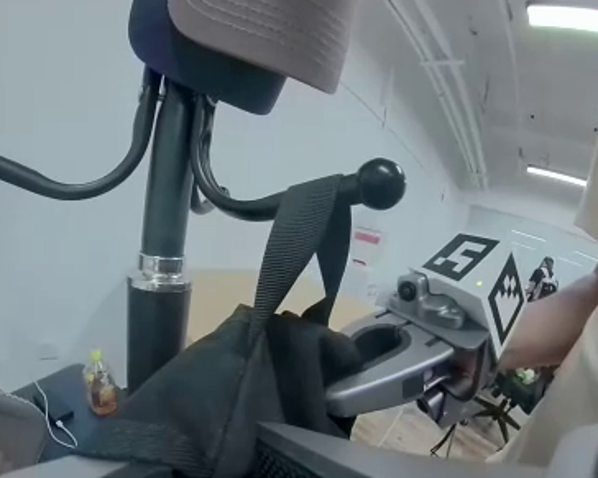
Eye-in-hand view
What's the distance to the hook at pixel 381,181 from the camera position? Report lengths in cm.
About 10.4 cm

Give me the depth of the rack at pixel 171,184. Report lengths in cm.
About 14.3 cm

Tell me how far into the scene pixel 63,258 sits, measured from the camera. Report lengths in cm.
About 68.0 cm

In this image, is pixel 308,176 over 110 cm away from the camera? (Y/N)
Y

